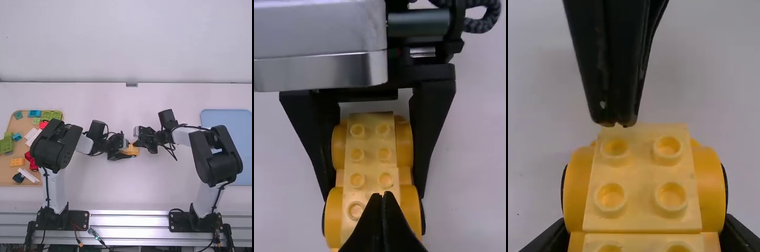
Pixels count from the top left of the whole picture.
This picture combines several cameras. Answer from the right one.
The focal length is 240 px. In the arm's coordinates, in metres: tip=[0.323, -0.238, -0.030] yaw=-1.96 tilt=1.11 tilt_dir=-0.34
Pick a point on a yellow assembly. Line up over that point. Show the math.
Yellow assembly: at (638, 179)
Spot straight below the gripper: (644, 229)
Error right in the image ≈ 0.001 m
Error up in the image ≈ 0.005 m
Image right, in the arm's axes = (cos(yaw), sin(yaw)) = (cos(-1.96), sin(-1.96)) = (-0.379, -0.925)
Image up, in the arm's axes = (-sin(yaw), cos(yaw)) = (0.925, -0.379)
Move = error right · image right + error up · image up = 0.001 · (-0.379, -0.925) + 0.005 · (0.925, -0.379) = (0.004, -0.003) m
Target = tip + move = (0.323, -0.238) + (0.004, -0.003) = (0.327, -0.241) m
Length of the move = √(0.004² + (-0.003)²) = 0.005 m
Lined up before the move (within 0.02 m)? 0.005 < 0.02, so yes
